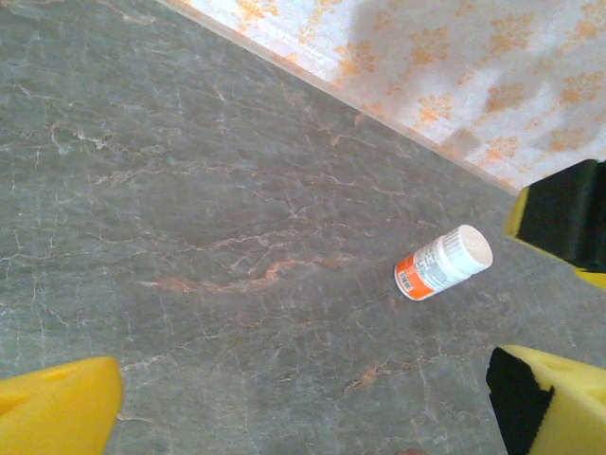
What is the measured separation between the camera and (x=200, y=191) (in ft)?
0.996

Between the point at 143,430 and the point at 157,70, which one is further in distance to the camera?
the point at 157,70

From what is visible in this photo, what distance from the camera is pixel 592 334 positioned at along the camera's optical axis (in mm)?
514

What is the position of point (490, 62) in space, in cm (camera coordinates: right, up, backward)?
(25.0, 21.5, -47.8)

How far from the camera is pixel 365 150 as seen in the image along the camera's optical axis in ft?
1.500

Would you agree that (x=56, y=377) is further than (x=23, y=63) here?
No

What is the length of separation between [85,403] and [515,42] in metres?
0.560

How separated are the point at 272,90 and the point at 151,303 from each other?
11.11 inches

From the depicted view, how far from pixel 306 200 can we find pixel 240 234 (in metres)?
0.086

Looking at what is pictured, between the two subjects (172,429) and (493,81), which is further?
(493,81)

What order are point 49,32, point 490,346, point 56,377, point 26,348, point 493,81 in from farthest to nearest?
point 493,81 > point 490,346 > point 49,32 > point 26,348 > point 56,377

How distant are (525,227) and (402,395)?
0.546ft

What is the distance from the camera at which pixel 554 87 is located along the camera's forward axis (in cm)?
50.2

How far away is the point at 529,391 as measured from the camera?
76 mm

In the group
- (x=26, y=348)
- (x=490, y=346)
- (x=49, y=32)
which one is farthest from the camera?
(x=490, y=346)

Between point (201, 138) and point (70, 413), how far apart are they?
0.943 ft

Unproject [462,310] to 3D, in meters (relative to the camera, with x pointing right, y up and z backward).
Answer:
(0.176, -0.088, -0.397)

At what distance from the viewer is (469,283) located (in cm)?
42.7

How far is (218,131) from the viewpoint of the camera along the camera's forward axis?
34.8 centimetres

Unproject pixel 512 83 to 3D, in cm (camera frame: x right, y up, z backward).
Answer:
(29.1, 19.6, -50.1)

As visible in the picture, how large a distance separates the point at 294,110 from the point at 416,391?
31.3 cm

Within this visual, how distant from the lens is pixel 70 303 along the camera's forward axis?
0.715 feet

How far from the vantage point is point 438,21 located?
442 millimetres
